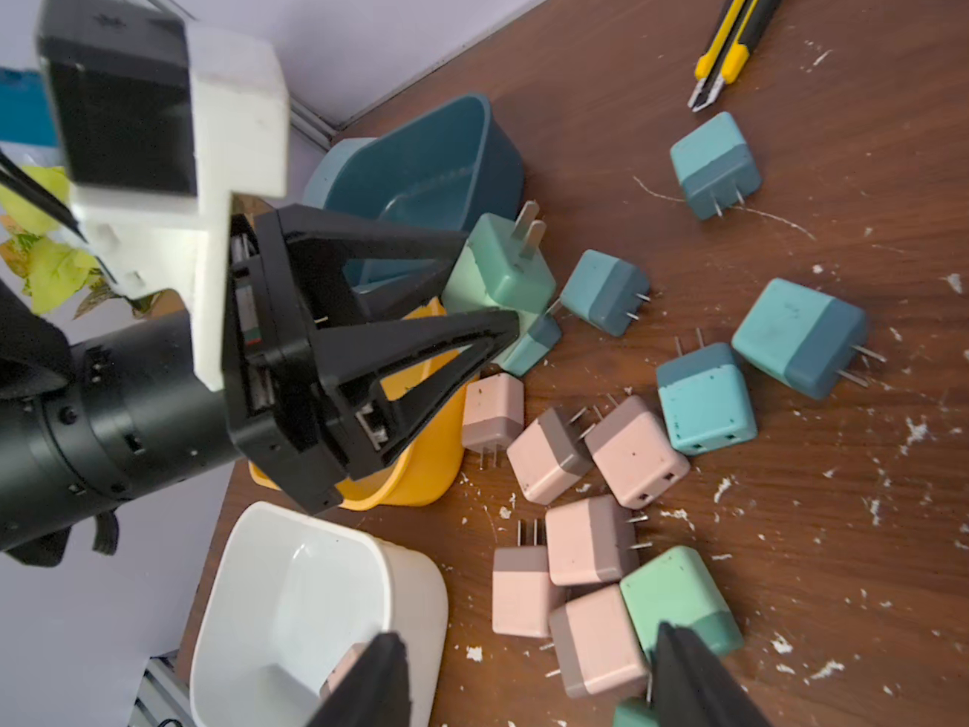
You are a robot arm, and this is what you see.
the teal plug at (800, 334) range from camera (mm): 244
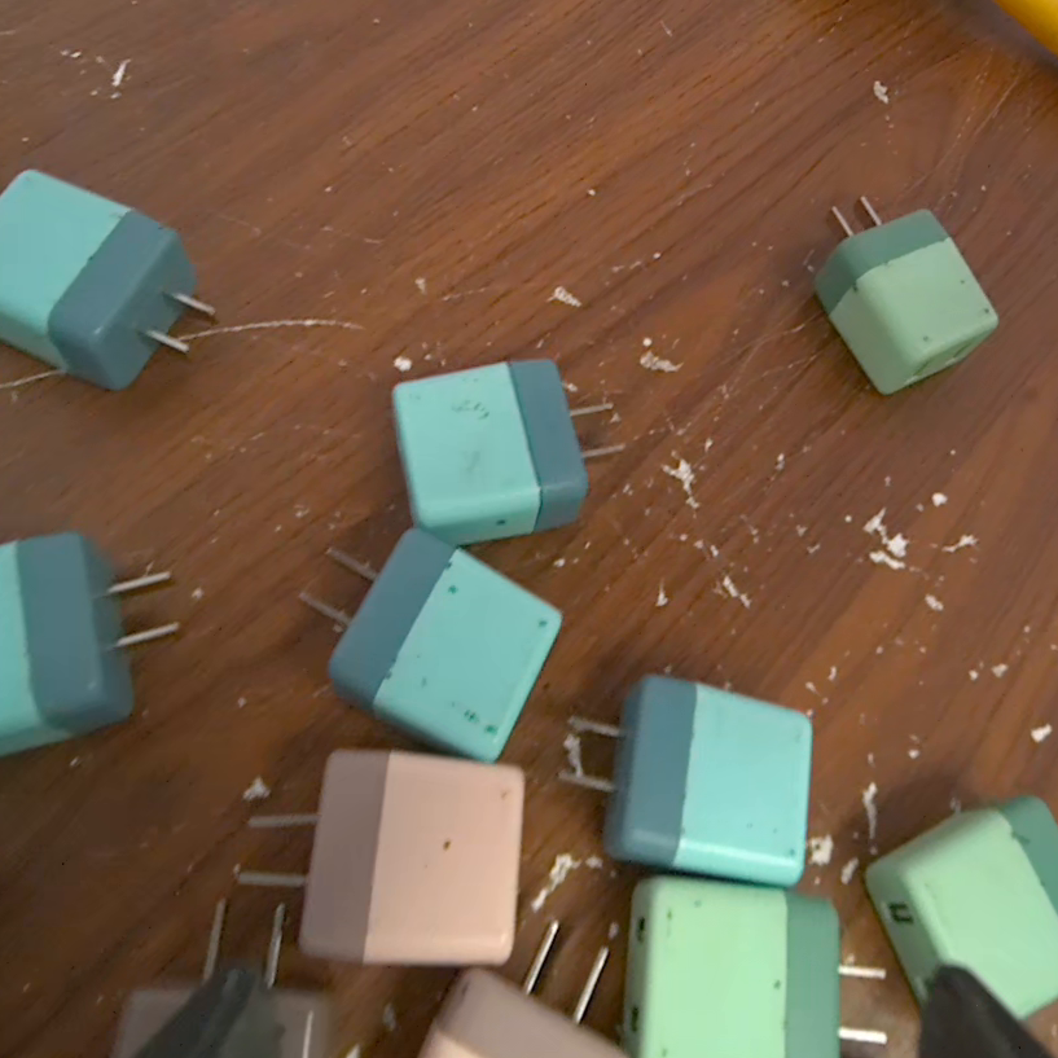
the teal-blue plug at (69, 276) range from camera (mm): 226
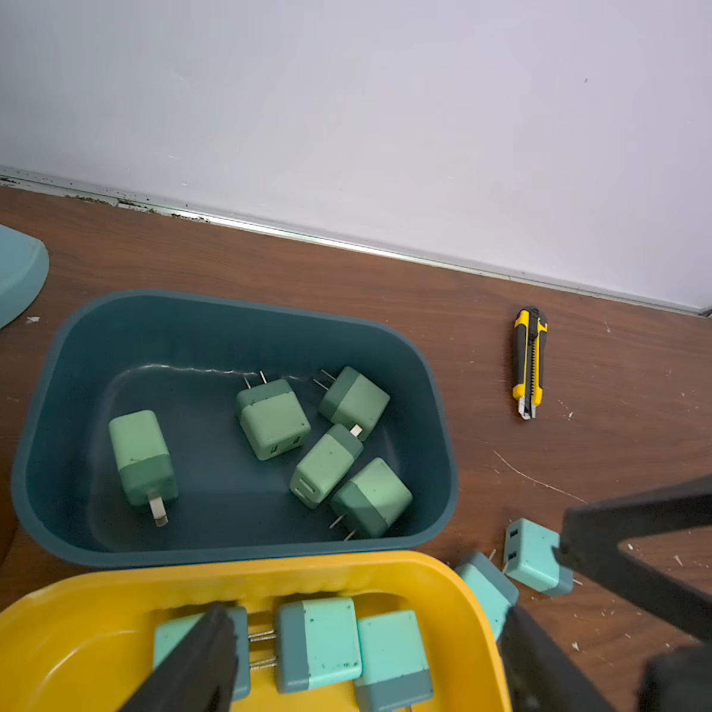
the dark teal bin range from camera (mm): 300
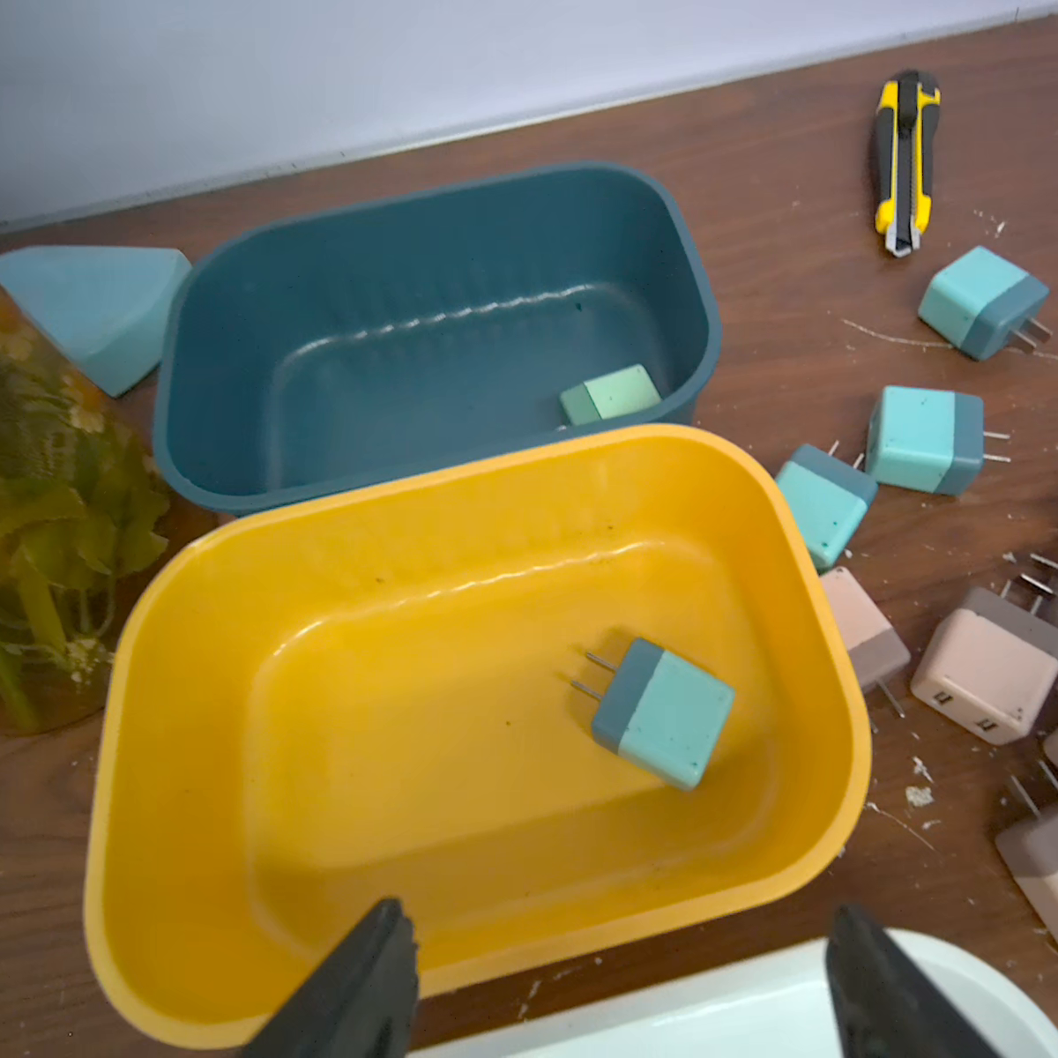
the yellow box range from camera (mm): 251
